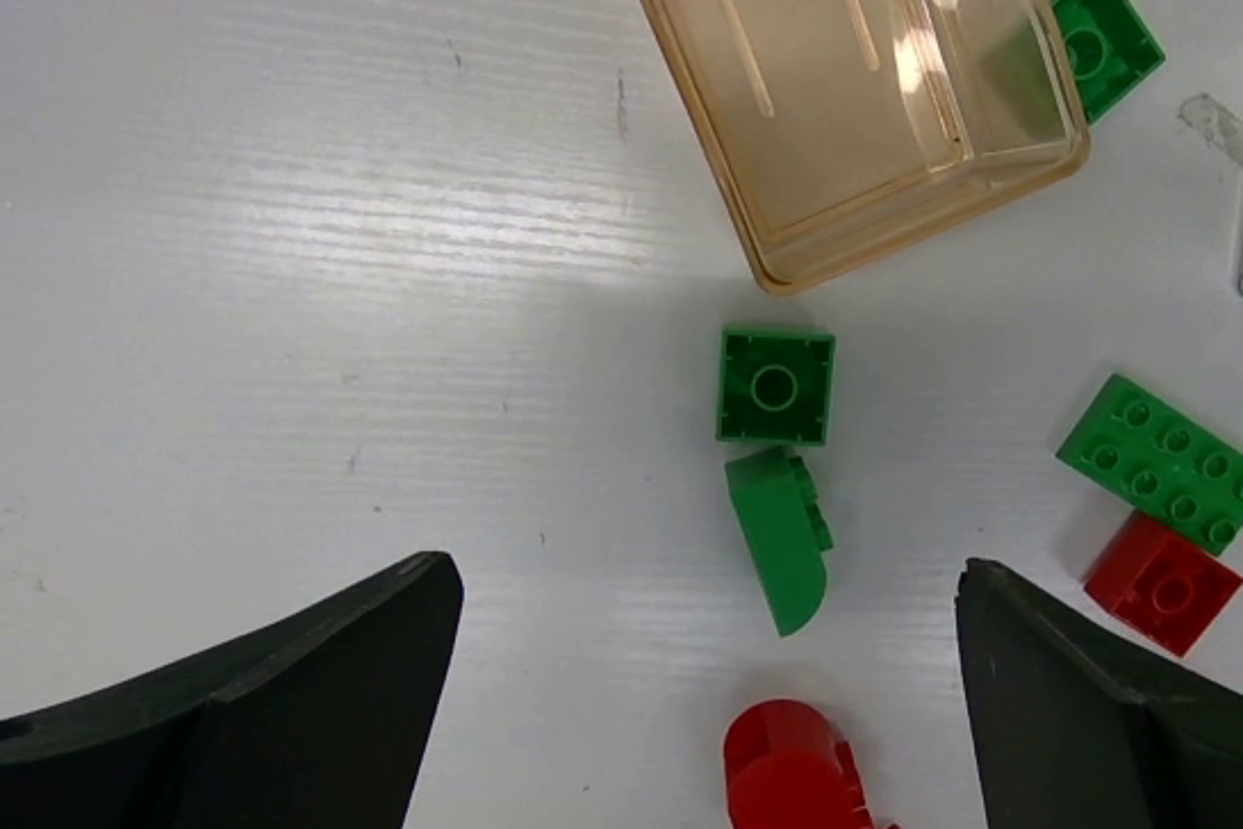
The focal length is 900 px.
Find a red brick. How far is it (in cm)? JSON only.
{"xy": [1166, 579], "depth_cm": 27.5}
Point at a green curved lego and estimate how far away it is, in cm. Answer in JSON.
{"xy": [781, 534], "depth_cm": 25.3}
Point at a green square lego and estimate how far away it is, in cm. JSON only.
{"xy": [779, 383], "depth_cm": 25.1}
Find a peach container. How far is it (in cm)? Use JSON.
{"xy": [852, 87], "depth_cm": 24.9}
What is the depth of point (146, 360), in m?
0.261
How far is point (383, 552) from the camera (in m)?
0.281
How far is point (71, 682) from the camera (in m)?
0.288
